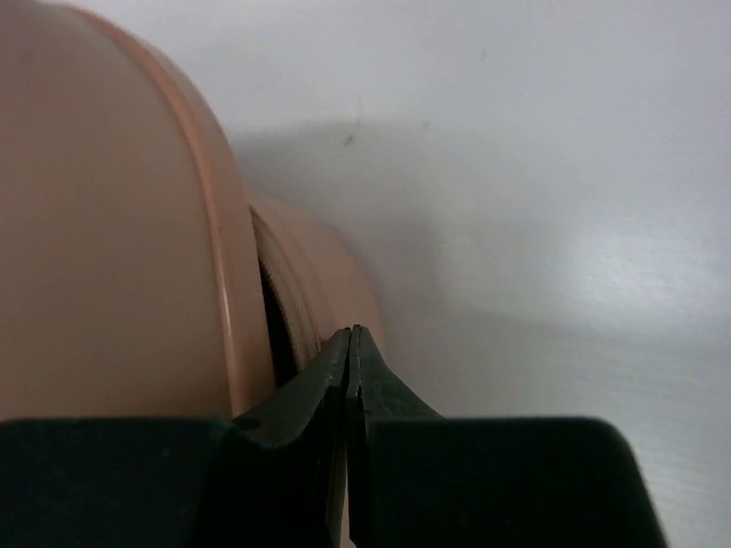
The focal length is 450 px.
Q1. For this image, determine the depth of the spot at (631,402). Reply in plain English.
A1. The camera is 209 mm from the spot at (631,402).

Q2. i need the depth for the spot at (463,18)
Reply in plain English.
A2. 239 mm from the camera.

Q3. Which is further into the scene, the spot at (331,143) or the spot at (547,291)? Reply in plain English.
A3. The more distant is the spot at (331,143).

